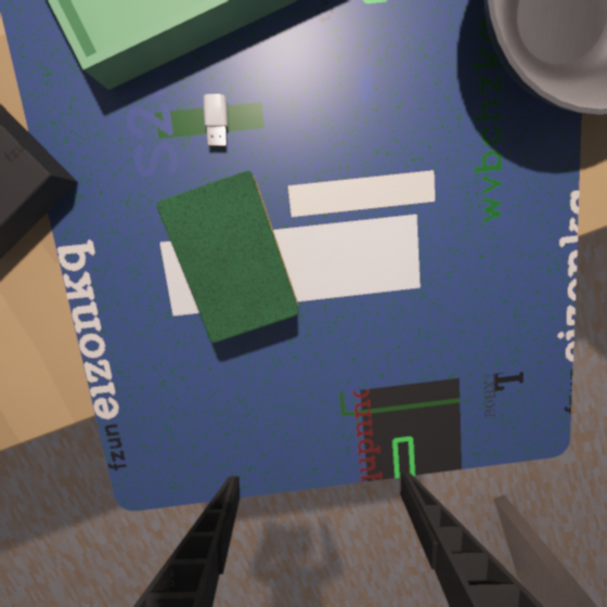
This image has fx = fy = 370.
At what distance from the camera does the sponge at (x=229, y=256) appear? Tell me briefly. Answer: Somewhere near 231 mm.
What's the camera's distance to the spot at pixel (x=560, y=487)? Answer in a sentence. Answer: The spot at pixel (x=560, y=487) sits about 1380 mm away.
What's the camera's distance to the spot at pixel (x=312, y=448)? Tell me briefly. Answer: 299 mm, roughly.
